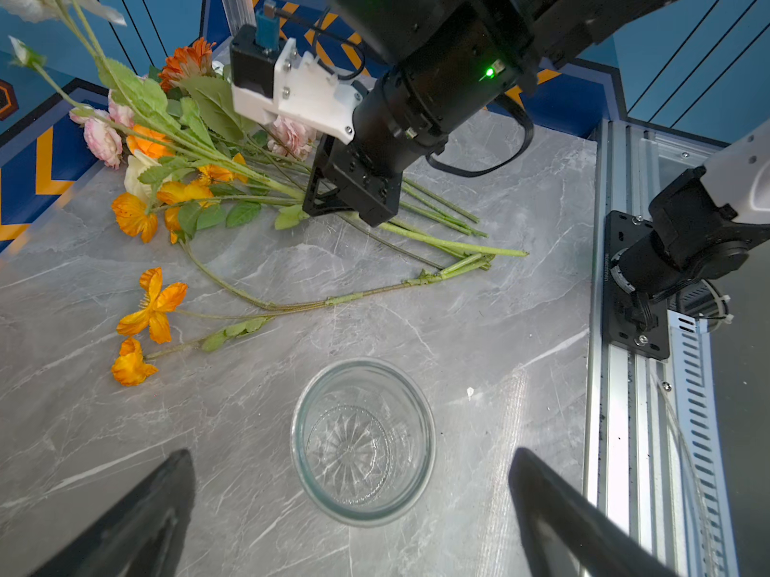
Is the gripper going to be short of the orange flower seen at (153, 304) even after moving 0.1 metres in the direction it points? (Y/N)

Y.

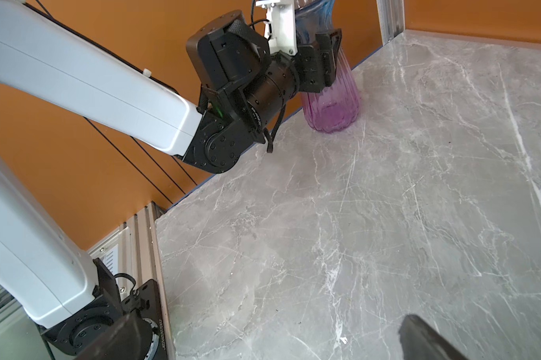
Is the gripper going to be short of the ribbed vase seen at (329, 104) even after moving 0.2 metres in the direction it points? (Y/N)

Y.

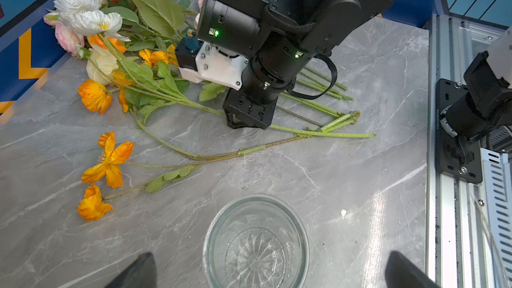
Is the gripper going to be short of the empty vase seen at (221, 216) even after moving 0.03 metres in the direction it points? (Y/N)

Y.

